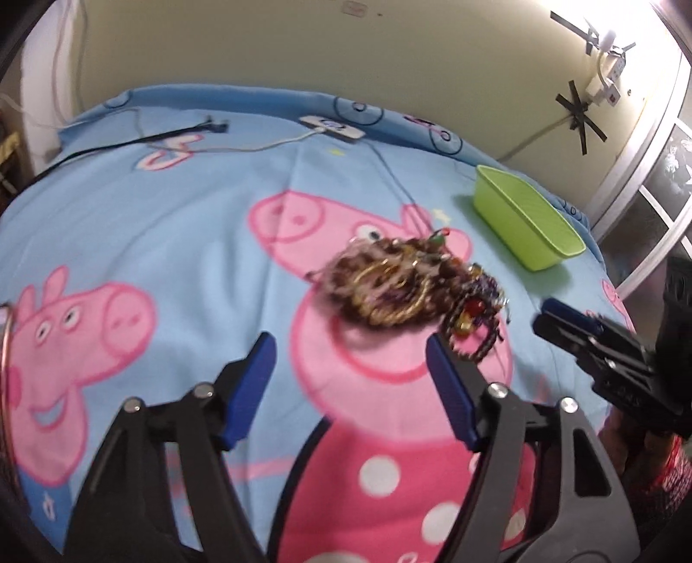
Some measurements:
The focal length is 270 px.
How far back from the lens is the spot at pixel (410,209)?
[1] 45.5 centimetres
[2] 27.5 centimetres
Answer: [2]
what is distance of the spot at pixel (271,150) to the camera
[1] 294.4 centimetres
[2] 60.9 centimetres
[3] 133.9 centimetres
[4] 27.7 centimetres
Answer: [4]
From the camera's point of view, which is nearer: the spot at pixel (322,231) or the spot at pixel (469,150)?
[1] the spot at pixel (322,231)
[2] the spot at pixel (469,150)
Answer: [1]
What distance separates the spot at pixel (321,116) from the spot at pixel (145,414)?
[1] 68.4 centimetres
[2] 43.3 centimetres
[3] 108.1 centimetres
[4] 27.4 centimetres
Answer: [2]
